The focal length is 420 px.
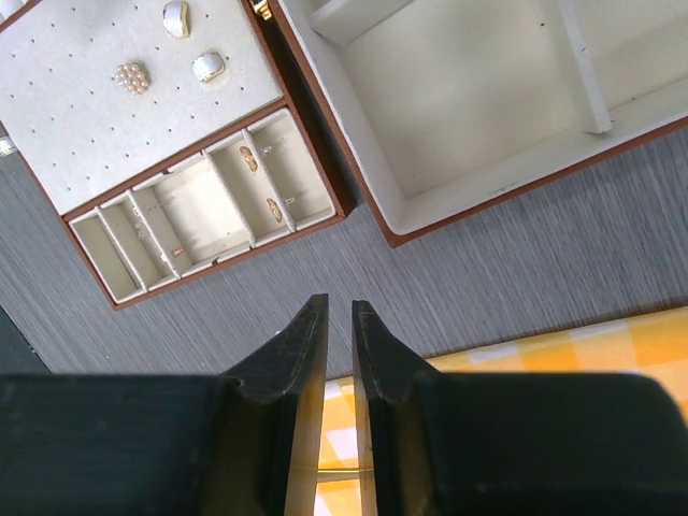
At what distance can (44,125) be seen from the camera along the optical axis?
0.217 m

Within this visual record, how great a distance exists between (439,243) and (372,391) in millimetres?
159

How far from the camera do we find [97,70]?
0.202 m

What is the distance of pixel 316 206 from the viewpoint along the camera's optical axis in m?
0.222

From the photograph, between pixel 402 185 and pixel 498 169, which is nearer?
pixel 498 169

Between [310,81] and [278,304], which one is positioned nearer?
[310,81]

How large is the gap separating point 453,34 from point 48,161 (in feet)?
0.705

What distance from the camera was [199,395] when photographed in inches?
1.35

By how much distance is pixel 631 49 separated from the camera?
17.0 centimetres

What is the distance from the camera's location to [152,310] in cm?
27.4

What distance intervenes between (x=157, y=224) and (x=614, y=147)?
21.5 centimetres

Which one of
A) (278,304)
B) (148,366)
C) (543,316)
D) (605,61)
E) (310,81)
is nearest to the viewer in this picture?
(310,81)

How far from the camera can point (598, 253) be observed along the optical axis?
20.3 centimetres

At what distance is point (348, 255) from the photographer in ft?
0.759

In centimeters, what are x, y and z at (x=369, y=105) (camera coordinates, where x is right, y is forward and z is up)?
(1.1, 19.8, 7.1)

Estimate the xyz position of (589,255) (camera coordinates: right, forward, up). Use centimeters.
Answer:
(11.9, 20.4, 0.1)

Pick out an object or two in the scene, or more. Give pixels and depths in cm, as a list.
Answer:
- checked cloth (601, 355): 21.4 cm
- open box (462, 97): 18.9 cm
- bare table (485, 270): 21.8 cm

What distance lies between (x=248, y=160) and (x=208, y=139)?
0.070 ft
